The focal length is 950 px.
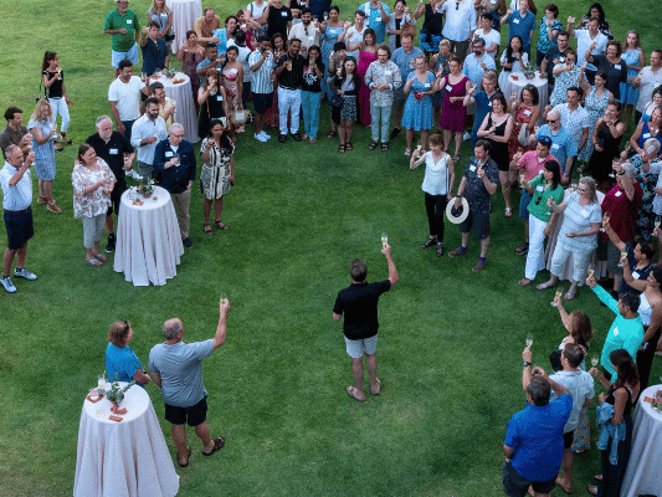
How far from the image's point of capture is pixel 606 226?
9086 mm

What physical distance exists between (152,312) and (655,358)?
4902mm

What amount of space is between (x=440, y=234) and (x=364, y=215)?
1157mm

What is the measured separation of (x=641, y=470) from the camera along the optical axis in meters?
6.92

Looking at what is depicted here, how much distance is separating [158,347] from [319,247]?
4019mm

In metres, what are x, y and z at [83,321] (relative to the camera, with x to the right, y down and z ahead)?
(-2.41, 0.71, 9.37)

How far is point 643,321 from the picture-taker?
7679mm

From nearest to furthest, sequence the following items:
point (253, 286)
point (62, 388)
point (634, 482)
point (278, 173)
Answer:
point (634, 482)
point (62, 388)
point (253, 286)
point (278, 173)

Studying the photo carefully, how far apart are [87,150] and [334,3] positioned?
9007mm

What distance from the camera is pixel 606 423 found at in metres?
6.69

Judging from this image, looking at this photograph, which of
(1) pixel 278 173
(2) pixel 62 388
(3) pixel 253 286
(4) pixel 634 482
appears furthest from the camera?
(1) pixel 278 173

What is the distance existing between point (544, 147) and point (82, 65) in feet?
27.4

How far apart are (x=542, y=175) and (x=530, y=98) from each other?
1.80m

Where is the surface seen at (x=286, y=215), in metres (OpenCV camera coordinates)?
(-0.53, -0.39, 11.37)

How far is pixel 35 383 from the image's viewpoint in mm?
8486

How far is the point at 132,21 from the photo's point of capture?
13631mm

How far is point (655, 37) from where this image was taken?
53.4ft

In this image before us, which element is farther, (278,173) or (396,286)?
(278,173)

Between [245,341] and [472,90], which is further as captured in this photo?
[472,90]

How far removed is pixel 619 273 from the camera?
9.54 metres

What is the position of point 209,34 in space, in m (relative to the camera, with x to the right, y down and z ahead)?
(-1.67, -2.94, 13.10)

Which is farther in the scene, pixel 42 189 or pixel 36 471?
pixel 42 189

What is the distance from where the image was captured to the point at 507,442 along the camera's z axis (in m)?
6.41
